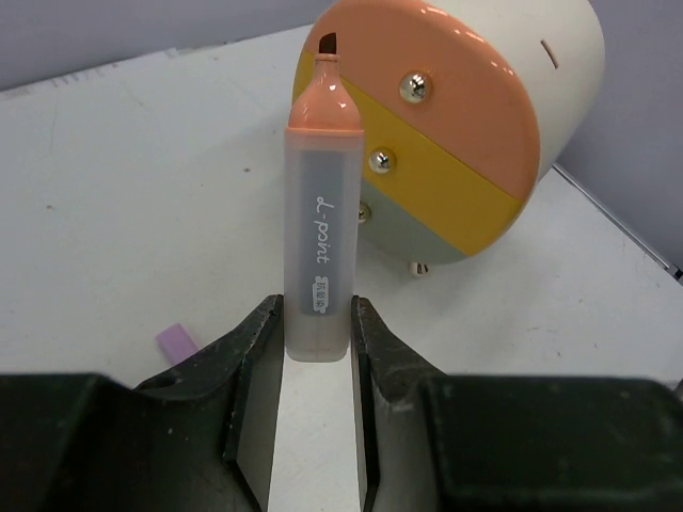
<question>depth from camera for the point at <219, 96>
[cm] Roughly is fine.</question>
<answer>55 cm, roughly.</answer>
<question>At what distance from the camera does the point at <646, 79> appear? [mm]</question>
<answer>Depth: 524 mm.</answer>
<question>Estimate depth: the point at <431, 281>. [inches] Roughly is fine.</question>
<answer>About 18 in.</answer>
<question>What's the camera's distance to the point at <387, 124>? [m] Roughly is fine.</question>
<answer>I'd estimate 0.33 m.</answer>
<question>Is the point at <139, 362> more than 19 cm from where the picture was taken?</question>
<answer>yes</answer>
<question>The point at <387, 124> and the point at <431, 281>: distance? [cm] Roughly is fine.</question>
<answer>It's about 20 cm.</answer>
